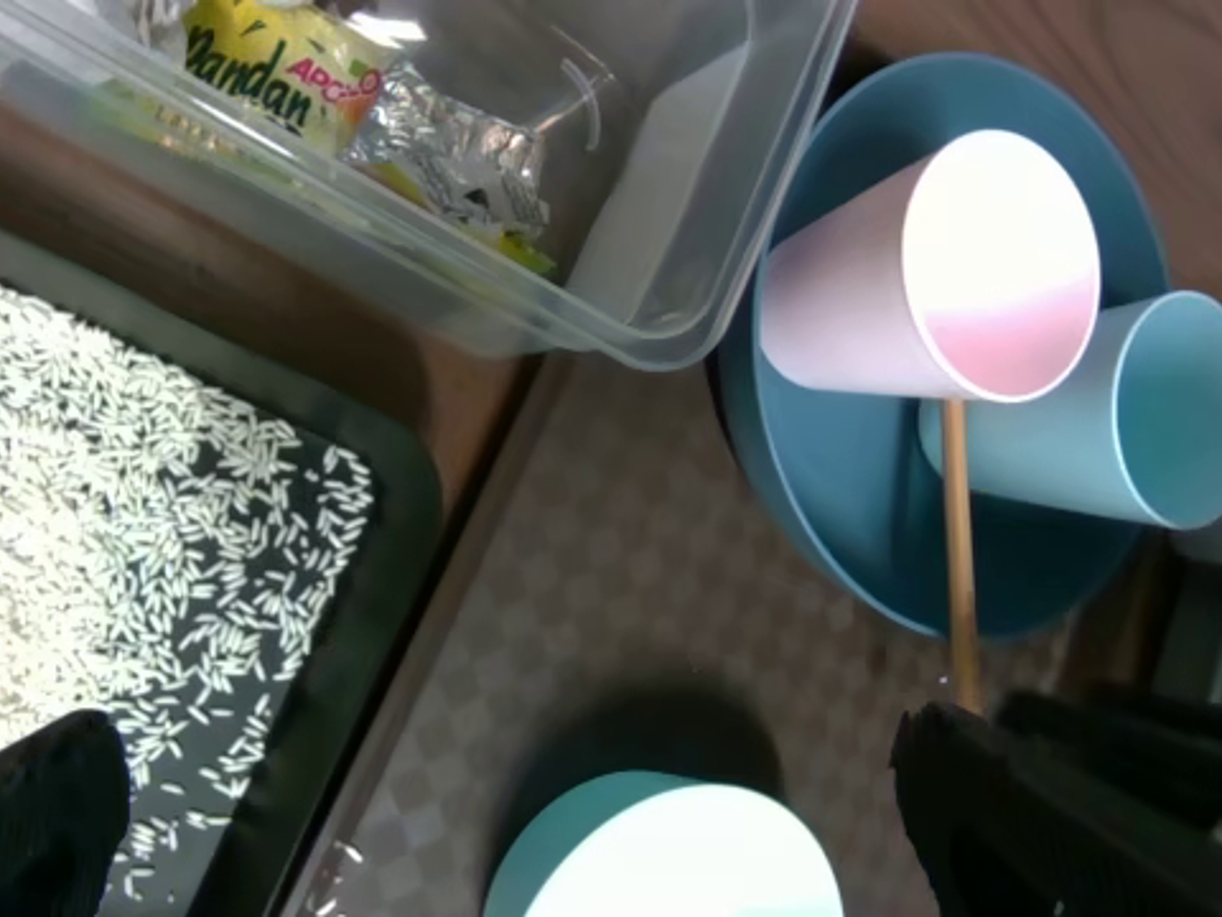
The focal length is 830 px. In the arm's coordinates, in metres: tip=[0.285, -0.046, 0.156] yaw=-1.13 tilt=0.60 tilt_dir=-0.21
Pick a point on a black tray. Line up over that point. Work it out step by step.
Black tray: pixel (332, 699)
Spot straight below the gripper: (292, 578)
Gap right in the image ≈ 0.012 m
Gap up in the image ≈ -0.036 m
Image right, in the arm's axes = (cos(yaw), sin(yaw)) = (cos(-1.13), sin(-1.13)) = (0.427, -0.904)
Image up, in the arm's axes = (-sin(yaw), cos(yaw)) = (0.904, 0.427)
Move = gap right × image right + gap up × image up = 0.012 × (0.427, -0.904) + (-0.036) × (0.904, 0.427) = (-0.027, -0.026) m
Target = tip + move = (0.285, -0.046) + (-0.027, -0.026) = (0.258, -0.072) m
Length of the move = √((-0.027)² + (-0.026)²) = 0.037 m
Already lined up (within 0.02 m)? 0.037 ≥ 0.02, so no
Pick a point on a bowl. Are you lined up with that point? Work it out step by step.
Bowl: pixel (831, 457)
Spot straight below the gripper: (292, 578)
Gap right in the image ≈ 0.200 m
Gap up in the image ≈ 0.039 m
Image right, in the arm's axes = (cos(yaw), sin(yaw)) = (cos(-1.13), sin(-1.13)) = (0.427, -0.904)
Image up, in the arm's axes = (-sin(yaw), cos(yaw)) = (0.904, 0.427)
Move = gap right × image right + gap up × image up = 0.200 × (0.427, -0.904) + 0.039 × (0.904, 0.427) = (0.121, -0.164) m
Target = tip + move = (0.285, -0.046) + (0.121, -0.164) = (0.406, -0.210) m
Length of the move = √(0.121² + (-0.164)²) = 0.204 m
Lined up (within 0.02 m)? 0.204 ≥ 0.02, so no
